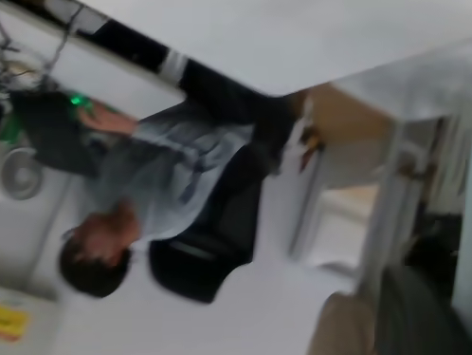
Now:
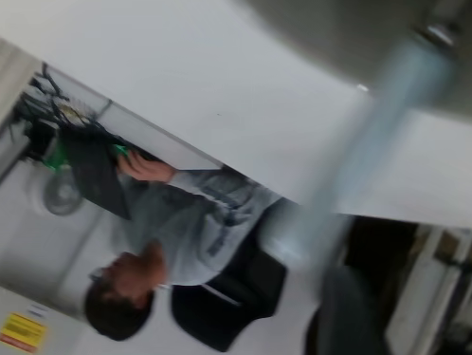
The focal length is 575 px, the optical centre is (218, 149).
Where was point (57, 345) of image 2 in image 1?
[36, 331]
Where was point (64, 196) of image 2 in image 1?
[24, 179]
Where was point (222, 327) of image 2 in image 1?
[203, 282]
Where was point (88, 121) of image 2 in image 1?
[40, 78]
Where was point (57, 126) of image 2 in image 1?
[6, 95]
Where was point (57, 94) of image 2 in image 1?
[6, 46]
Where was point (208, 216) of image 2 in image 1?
[175, 166]
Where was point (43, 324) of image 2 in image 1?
[19, 312]
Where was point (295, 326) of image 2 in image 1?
[270, 280]
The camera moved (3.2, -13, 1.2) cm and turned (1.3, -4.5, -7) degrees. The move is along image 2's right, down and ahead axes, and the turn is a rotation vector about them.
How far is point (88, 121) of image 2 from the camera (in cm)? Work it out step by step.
Match in image 1: (40, 78)
Lens distortion: small
Without the rotation = (40, 78) rotated by (-1.3, 4.5, 7) degrees = (98, 75)
Disparity in y = 75 - 121 = -46 px
Pixels from centre = 75 - 149 = -74 px
Depth = (focal length * move down - pixels from centre * move ahead) / disparity = (575 * (-13) - (-74) * 1.2) / (-46) = (-7475 - (-88.8)) / (-46) = -7386.2 / (-46) = 160.6 cm
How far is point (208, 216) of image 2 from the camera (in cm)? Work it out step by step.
Match in image 1: (175, 166)
Lens distortion: small
Without the rotation = (175, 166) rotated by (-1.3, 4.5, 7) degrees = (218, 176)
Disparity in y = 176 - 216 = -40 px
Pixels from centre = 176 - 149 = 27 px
Depth = (focal length * move down - pixels from centre * move ahead) / disparity = (575 * (-13) - 27 * 1.2) / (-40) = (-7475 - 32.4) / (-40) = -7507.4 / (-40) = 187.7 cm
